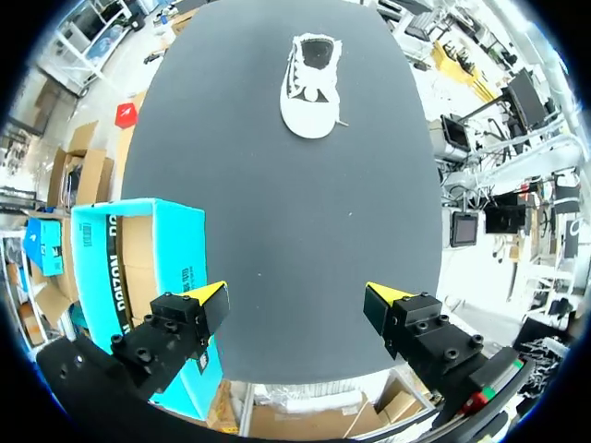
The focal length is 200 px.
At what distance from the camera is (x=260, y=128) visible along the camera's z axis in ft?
1.046

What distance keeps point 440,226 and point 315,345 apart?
35.3 cm

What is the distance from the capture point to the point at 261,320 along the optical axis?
1.000ft

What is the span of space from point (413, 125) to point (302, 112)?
258 millimetres

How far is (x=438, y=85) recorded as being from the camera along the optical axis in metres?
1.246

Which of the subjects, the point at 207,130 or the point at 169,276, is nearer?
the point at 169,276

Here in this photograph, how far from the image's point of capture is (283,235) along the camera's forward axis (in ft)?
1.031

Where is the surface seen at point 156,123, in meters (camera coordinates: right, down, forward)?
(-0.305, -0.202, 0.305)

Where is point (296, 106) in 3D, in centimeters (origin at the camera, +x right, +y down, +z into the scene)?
(-0.1, -18.0, 28.4)

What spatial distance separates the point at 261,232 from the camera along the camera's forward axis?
0.312 metres

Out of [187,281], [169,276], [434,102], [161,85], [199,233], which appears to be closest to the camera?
[169,276]

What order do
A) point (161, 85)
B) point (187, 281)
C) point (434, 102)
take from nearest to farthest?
point (187, 281), point (161, 85), point (434, 102)

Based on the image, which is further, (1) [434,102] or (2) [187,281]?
(1) [434,102]

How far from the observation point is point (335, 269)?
31.8 cm

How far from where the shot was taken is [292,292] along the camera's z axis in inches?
12.25

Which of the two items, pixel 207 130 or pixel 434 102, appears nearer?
pixel 207 130

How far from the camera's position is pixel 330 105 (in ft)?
0.921

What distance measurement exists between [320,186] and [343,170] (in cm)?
5.1

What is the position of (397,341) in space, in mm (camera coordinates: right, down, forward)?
(44, 55, 64)

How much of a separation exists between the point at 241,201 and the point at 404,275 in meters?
0.333

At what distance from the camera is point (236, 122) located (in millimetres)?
316

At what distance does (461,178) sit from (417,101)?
90.3 centimetres

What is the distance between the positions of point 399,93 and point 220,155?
0.419m
